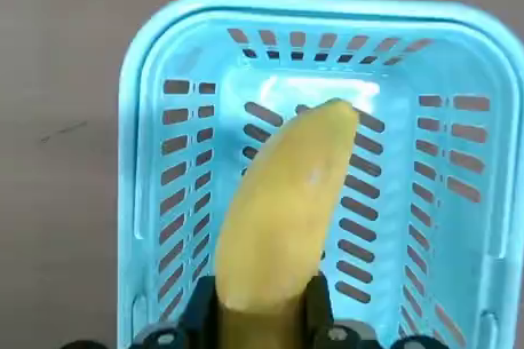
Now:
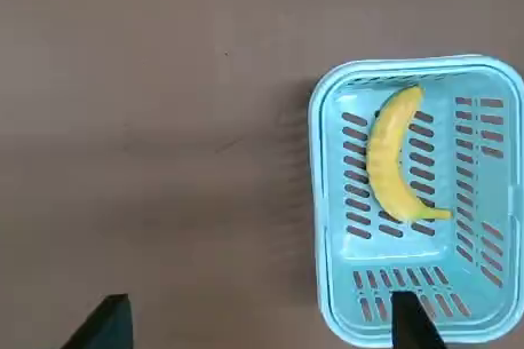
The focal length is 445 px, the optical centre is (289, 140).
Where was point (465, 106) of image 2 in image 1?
[431, 110]
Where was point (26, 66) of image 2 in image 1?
out of view
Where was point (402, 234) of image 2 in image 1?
hidden
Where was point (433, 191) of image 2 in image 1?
[372, 237]
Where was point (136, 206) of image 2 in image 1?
out of view
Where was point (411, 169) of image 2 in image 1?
[343, 200]
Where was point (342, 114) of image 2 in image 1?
[246, 104]
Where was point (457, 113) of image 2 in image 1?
[419, 121]
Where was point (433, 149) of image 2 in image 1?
[379, 173]
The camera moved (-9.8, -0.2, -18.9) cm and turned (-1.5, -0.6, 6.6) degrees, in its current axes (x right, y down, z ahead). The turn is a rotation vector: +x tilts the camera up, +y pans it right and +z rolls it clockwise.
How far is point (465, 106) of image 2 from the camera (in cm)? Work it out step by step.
Same point in image 1: (431, 110)
Lens distortion: small
Corrected for the turn = (431, 110) rotated by (1.5, 0.6, -6.6) degrees = (431, 82)
Shift in x = 431 − 465 = -34 px
Pixels from centre = 431 − 289 = 142 px
Depth = (focal length × move right − pixels from centre × move ahead) ÷ shift = (445 × (-9.8) − 142 × (-18.9)) ÷ (-34) = (-4361 − (-2683.8)) ÷ (-34) = -1677.2 ÷ (-34) = 49.3 cm
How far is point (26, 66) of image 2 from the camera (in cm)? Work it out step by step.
Same point in image 1: out of view, so can't triangulate
Depth by eye ≈ 53.9 cm
